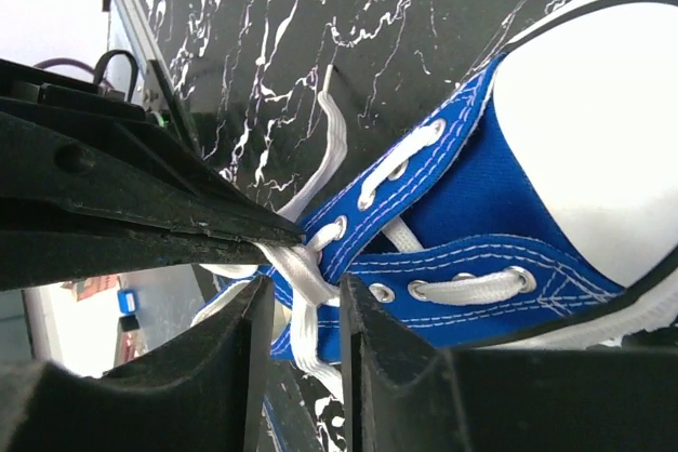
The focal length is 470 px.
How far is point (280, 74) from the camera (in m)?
0.299
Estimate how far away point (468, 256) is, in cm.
13.8
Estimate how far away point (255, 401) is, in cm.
11.0
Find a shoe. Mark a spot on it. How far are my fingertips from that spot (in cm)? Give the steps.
Where the fingertips would meet: pixel (303, 284), depth ≈ 14.9 cm
Shoe: pixel (574, 201), depth ≈ 11.3 cm
Ahead = object depth - fingertip depth = 11.3 - 14.9 = -3.6 cm
Right of the fingertips ≈ 6.8 cm
Down from the fingertips ≈ -2.4 cm
Total distance = sqrt(ahead^2 + right^2 + down^2) = sqrt((-3.6)^2 + 6.8^2 + (-2.4)^2) = 8.1 cm
